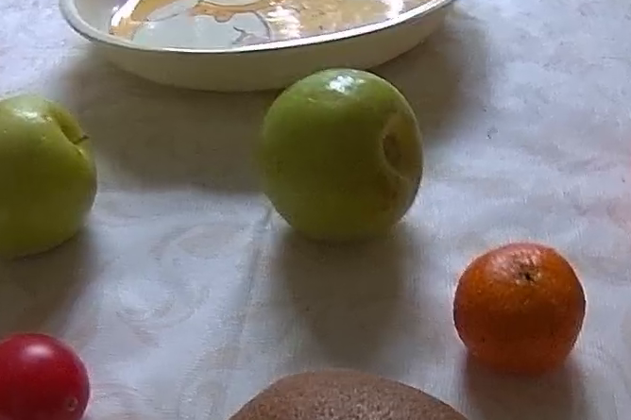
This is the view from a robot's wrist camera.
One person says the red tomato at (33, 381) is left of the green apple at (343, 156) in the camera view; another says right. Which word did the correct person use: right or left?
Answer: Left.
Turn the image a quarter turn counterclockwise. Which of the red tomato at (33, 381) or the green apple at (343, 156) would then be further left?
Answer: The green apple.
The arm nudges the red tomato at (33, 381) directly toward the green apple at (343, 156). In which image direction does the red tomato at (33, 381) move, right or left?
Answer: Right.
